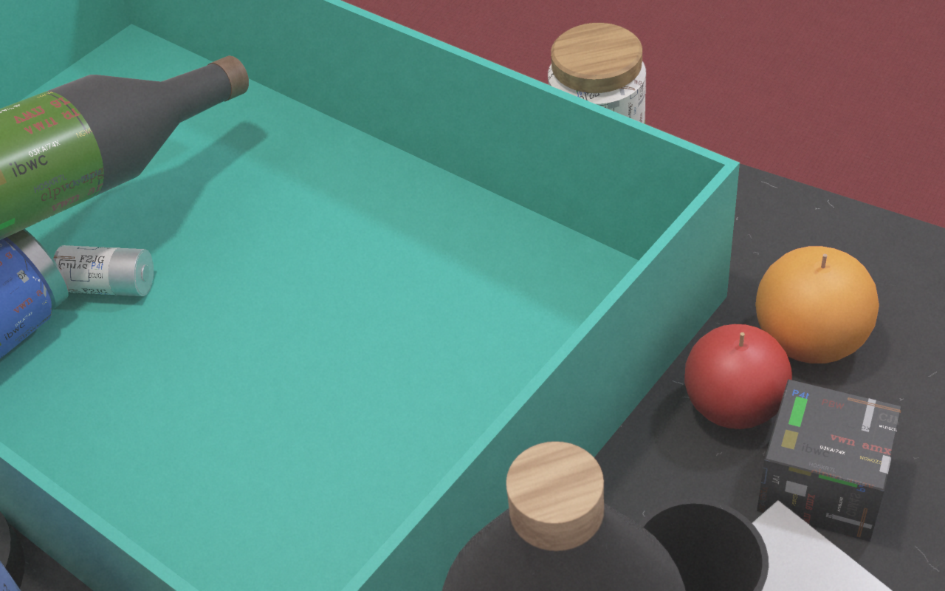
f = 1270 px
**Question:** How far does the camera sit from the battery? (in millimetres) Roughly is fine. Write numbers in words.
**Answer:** Eight hundred seventy-one millimetres.

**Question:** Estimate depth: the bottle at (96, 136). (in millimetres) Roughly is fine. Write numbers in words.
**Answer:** Eight hundred twenty-seven millimetres.

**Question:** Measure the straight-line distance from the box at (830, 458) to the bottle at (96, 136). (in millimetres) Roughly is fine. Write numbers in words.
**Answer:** Five hundred millimetres.

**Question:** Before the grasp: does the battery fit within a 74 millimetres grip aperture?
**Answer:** Yes.

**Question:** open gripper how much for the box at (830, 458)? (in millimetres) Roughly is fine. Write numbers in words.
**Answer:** Sixty-four millimetres.

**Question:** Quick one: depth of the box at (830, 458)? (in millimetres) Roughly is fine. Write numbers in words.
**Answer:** Six hundred ninety-four millimetres.

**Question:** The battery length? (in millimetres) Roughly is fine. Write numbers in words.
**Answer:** Sixty-three millimetres.

